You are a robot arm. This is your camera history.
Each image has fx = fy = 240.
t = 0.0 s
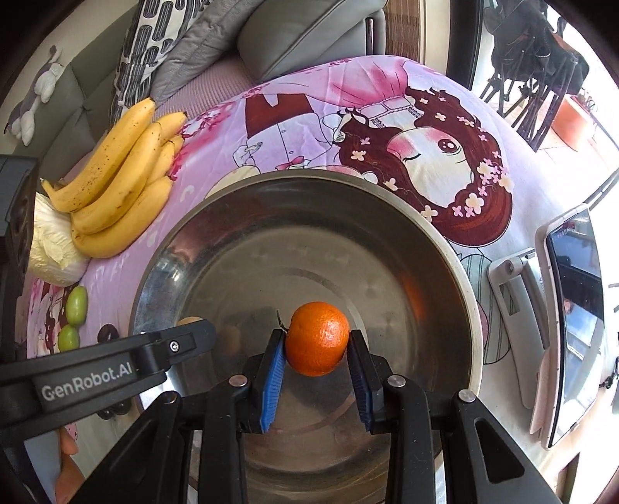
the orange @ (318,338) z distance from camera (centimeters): 10
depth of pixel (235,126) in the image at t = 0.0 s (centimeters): 25
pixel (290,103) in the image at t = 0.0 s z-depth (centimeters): 24
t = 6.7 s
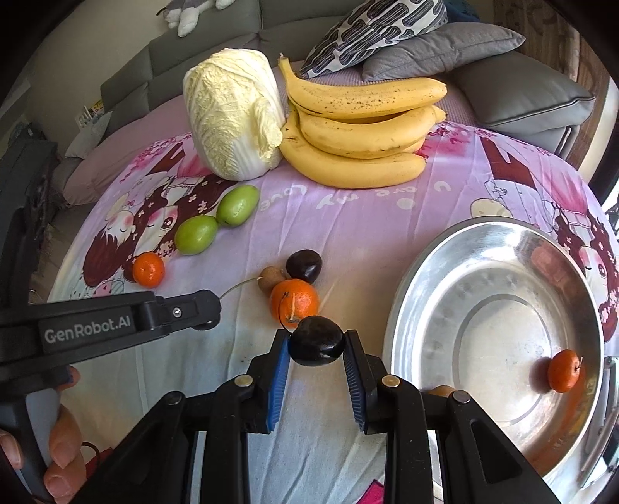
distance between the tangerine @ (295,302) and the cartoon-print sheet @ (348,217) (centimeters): 11
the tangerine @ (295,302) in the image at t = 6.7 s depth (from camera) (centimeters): 17
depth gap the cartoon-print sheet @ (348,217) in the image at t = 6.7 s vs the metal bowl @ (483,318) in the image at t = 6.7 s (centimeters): 7
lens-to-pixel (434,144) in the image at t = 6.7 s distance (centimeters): 27
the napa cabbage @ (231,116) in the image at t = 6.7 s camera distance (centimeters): 18
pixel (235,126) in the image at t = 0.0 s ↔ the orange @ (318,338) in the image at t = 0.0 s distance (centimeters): 28
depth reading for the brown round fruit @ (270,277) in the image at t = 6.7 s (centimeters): 19
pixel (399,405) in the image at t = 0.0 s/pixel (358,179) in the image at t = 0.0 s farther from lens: pixel (358,179) in the image at t = 0.0 s
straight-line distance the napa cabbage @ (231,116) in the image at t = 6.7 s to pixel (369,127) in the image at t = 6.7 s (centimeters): 14
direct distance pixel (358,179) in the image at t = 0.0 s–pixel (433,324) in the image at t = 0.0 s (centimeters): 10
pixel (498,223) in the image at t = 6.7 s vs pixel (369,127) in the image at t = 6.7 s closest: pixel (498,223) in the image at t = 6.7 s
